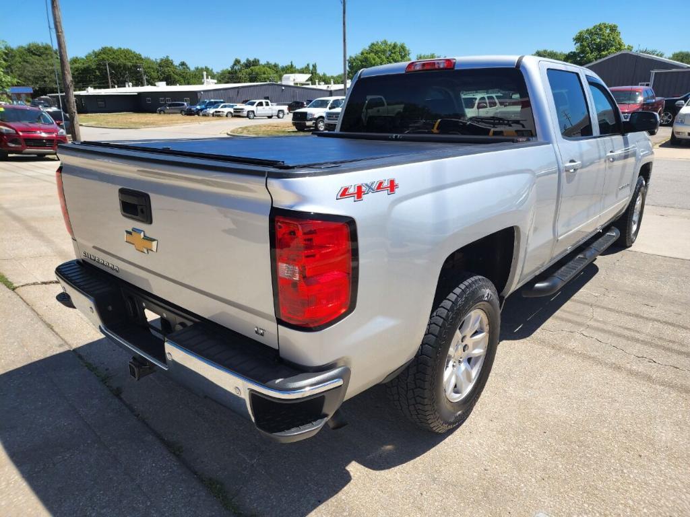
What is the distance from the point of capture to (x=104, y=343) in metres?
3.74

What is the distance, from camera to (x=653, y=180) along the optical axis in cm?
1116

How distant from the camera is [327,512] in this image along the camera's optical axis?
2.22 metres

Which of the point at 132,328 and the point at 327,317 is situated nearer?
the point at 327,317

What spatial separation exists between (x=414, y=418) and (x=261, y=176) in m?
1.48

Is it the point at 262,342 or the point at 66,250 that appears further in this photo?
the point at 66,250

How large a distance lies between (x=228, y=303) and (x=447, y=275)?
3.83 ft

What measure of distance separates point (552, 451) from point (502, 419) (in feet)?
1.10

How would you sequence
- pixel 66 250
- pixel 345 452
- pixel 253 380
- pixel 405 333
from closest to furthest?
1. pixel 253 380
2. pixel 405 333
3. pixel 345 452
4. pixel 66 250

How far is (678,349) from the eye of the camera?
3672mm

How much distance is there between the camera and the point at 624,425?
9.25 feet

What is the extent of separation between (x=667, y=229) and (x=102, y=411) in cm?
752

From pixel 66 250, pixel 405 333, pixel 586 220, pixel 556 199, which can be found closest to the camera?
pixel 405 333

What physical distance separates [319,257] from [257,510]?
1.25 m

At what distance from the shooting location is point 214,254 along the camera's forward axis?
2055 millimetres

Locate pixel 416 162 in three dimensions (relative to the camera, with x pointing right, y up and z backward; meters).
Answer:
(0.30, 0.41, -2.12)

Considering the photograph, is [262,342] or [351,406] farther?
[351,406]

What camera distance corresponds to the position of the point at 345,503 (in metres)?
2.27

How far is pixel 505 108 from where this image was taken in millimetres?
3521

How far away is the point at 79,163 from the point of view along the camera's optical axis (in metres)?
2.73

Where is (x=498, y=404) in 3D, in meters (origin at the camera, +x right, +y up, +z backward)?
(0.94, -0.89, -3.04)

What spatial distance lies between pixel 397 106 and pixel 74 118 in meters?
17.4

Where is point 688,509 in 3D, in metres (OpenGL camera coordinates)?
(1.54, -1.13, -2.22)
